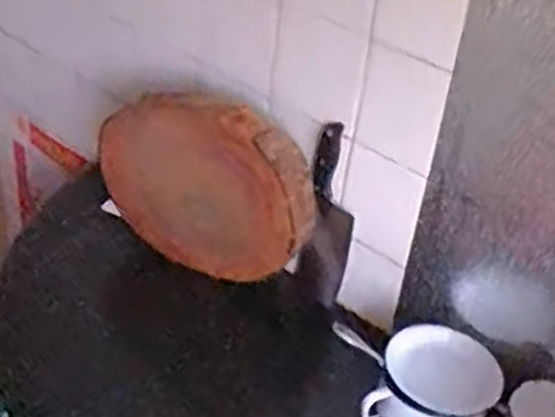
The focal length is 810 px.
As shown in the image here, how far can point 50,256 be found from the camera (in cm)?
129.4

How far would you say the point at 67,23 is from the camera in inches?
67.21

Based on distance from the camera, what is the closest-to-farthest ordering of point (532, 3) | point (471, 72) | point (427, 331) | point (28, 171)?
point (532, 3) → point (471, 72) → point (427, 331) → point (28, 171)

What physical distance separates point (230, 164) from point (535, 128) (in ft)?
1.407

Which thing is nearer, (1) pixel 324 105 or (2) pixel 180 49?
(1) pixel 324 105

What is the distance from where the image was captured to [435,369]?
984 mm

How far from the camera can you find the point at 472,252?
101.8 cm

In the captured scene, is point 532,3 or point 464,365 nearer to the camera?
point 532,3

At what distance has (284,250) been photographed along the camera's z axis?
117.9 centimetres

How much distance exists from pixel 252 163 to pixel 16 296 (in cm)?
46.9

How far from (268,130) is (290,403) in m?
0.429

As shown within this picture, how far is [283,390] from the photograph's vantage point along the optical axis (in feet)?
4.019

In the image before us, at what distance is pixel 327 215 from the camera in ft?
3.648

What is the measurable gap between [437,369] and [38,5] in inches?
44.22

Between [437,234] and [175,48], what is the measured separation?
1.002 m

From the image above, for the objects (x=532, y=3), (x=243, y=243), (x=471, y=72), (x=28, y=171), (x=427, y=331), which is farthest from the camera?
(x=28, y=171)

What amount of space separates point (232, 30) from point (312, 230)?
849 millimetres

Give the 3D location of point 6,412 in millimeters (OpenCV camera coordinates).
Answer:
(-409, 308, 1235)

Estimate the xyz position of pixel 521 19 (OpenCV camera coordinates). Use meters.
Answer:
(0.254, -0.197, 0.837)

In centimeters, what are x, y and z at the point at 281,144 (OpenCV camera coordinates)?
(0.5, -8.4, 105.7)

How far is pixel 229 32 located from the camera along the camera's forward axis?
1.854 metres

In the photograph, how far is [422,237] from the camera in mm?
1049

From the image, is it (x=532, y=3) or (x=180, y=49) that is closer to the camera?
(x=532, y=3)
